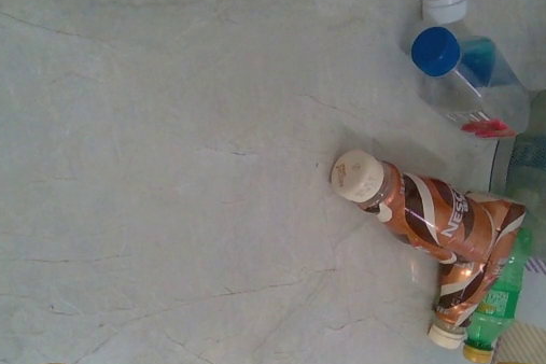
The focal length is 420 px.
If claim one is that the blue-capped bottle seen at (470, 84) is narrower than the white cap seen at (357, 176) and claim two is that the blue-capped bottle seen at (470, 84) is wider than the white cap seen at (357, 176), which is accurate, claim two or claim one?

claim two

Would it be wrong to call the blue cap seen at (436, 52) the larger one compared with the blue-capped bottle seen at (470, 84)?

yes

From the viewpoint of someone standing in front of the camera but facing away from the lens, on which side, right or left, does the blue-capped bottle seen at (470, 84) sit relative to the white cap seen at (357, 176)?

right

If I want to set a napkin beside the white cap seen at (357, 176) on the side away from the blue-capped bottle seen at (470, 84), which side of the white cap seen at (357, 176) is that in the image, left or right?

left

